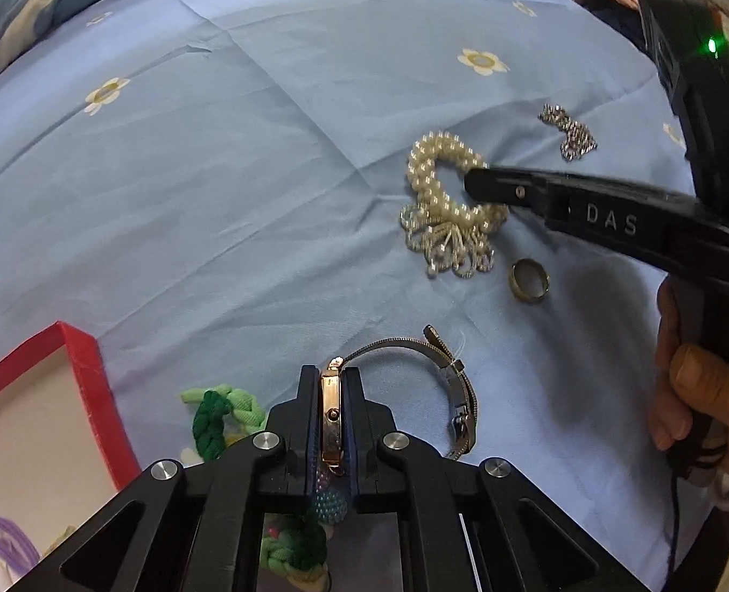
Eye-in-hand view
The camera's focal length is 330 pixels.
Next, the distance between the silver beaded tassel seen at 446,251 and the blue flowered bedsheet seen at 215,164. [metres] 0.131 metres.
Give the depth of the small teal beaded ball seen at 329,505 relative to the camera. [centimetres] 10.3 centimetres.
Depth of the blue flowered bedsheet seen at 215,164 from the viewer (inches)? 6.3 inches.
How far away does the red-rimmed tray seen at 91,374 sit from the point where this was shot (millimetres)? 102 millimetres.
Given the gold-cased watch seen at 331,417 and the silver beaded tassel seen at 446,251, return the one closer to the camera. The gold-cased watch.
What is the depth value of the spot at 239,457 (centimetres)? 6.8 centimetres.
